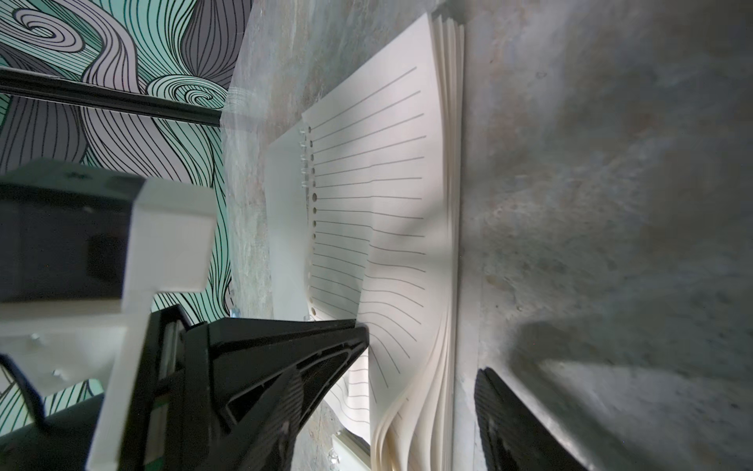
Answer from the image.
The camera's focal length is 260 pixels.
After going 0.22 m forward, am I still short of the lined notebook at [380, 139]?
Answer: Nope.
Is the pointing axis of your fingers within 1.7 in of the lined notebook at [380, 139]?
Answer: Nope.
